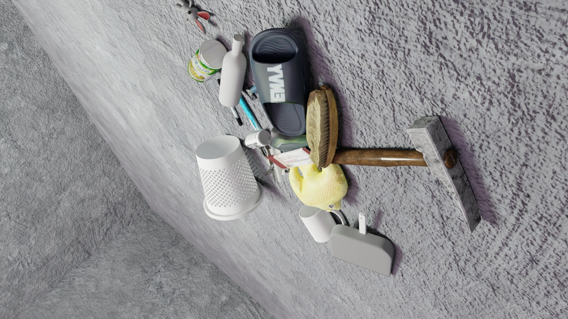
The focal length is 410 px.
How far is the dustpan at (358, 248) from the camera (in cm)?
100.7
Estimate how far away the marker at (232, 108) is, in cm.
108.4
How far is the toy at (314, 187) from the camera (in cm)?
96.0
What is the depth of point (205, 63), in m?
0.93
